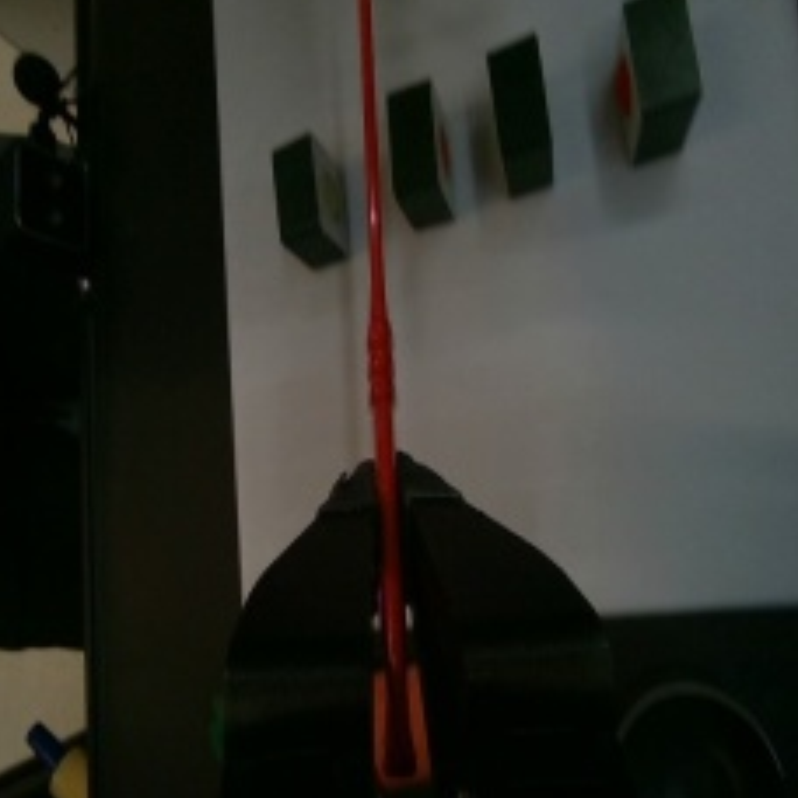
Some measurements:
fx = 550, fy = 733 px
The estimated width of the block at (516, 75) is 0.7 inches.
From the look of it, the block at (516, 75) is 8.6 inches from the camera.
